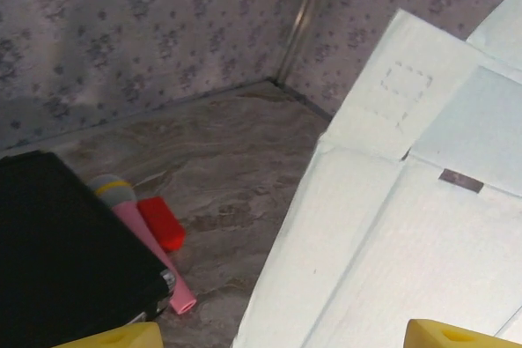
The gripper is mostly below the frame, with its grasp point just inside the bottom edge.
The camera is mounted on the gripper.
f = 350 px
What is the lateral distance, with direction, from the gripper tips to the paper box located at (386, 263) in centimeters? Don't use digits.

right five centimetres

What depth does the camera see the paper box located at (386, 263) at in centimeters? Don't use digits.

sixteen centimetres

